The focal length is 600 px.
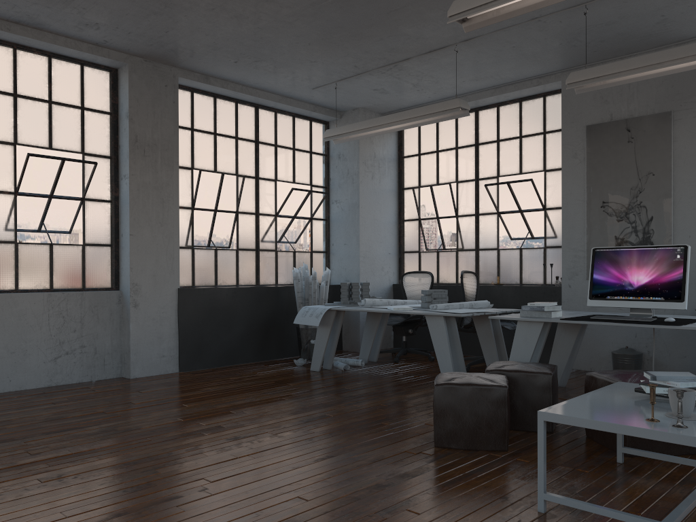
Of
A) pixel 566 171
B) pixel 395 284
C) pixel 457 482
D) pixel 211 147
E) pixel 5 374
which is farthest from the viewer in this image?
pixel 395 284

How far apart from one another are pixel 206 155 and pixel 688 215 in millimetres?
5128

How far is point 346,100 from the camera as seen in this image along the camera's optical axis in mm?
7706

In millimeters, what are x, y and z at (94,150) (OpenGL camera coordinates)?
(-2549, 1281, -6066)

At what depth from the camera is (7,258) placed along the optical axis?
549 cm

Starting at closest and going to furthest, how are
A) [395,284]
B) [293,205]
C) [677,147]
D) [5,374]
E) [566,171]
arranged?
[5,374] < [677,147] < [566,171] < [293,205] < [395,284]

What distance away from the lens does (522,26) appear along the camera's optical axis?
17.7ft

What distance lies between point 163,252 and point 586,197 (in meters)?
4.53

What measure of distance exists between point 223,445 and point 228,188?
4.04 m

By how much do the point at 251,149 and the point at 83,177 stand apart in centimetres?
223

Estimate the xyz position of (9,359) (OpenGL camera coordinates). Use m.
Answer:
(-3.05, -0.73, -5.43)

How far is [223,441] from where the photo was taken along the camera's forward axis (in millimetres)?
3790

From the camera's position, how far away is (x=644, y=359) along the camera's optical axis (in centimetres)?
607

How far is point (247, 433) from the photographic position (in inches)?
157

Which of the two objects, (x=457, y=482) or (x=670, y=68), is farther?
(x=670, y=68)

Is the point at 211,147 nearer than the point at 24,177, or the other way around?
the point at 24,177

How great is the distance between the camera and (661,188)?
19.4 ft

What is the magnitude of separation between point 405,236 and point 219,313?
3.03m

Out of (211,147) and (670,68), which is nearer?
(670,68)

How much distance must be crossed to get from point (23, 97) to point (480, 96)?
16.3 ft

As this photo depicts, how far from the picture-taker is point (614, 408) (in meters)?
2.69

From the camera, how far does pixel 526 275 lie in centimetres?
729

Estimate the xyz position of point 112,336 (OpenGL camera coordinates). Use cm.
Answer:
(-239, -59, -612)
